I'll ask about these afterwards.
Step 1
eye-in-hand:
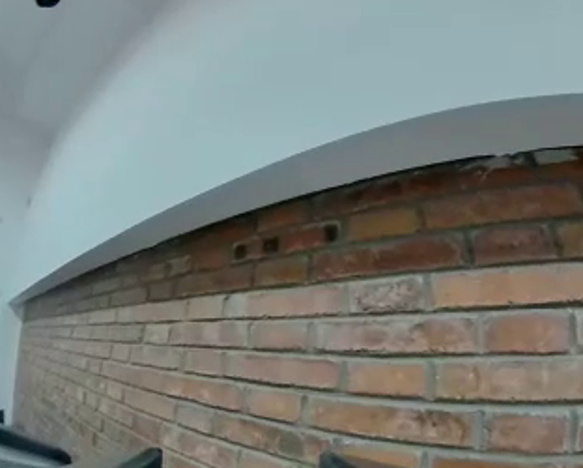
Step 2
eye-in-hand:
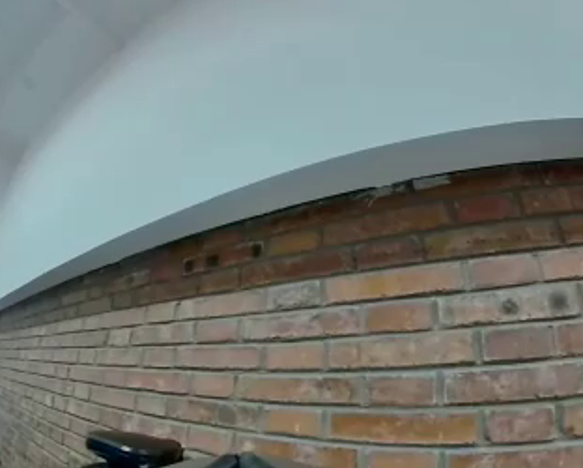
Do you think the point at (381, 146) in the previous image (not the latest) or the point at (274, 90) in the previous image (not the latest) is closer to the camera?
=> the point at (381, 146) in the previous image (not the latest)
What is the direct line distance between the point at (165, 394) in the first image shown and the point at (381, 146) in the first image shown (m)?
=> 0.632 m
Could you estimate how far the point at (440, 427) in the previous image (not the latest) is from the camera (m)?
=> 0.283 m
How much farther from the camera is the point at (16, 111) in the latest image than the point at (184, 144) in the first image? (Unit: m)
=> 1.309 m
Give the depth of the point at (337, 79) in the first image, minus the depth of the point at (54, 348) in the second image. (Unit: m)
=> -0.399 m
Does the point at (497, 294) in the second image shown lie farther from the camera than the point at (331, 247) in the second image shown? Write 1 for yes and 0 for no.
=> 0
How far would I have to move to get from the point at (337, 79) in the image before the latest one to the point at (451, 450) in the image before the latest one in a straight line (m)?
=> 0.514 m
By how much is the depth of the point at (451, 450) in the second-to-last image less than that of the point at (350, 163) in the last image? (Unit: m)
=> 0.212 m
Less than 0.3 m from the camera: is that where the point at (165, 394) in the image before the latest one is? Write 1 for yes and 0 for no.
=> 0
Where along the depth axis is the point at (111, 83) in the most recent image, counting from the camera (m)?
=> 1.349 m
